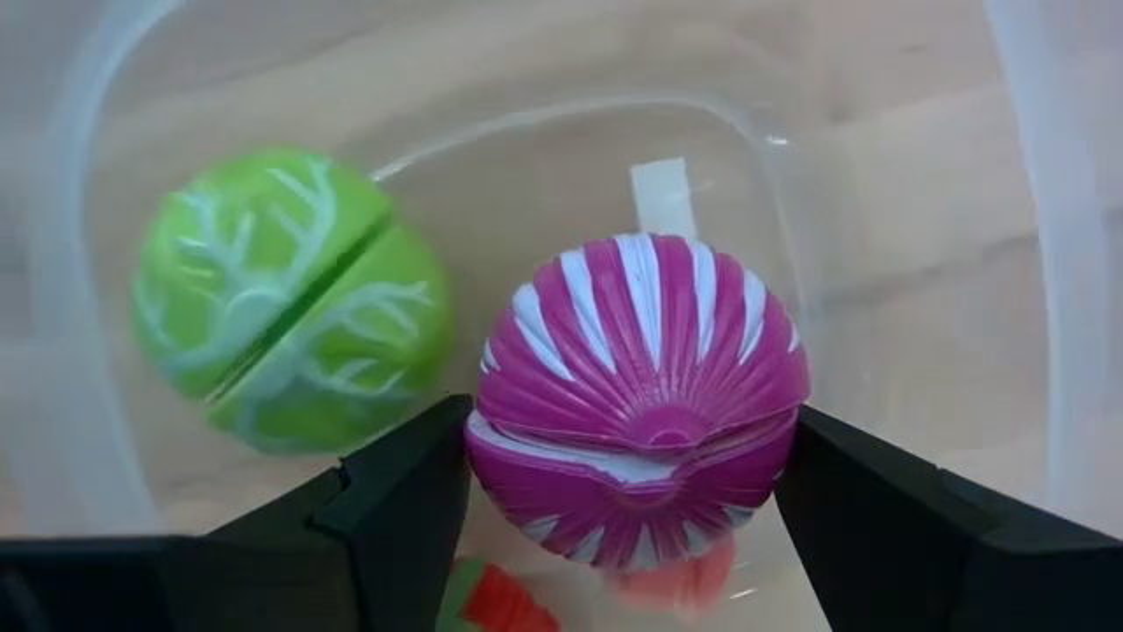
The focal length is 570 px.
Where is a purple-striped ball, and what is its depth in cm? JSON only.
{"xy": [636, 395], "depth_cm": 7.6}
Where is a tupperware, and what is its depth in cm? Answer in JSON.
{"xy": [1053, 264], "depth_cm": 13.9}
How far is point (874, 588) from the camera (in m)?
0.073
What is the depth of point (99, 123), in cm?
12.5
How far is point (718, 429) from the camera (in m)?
0.077
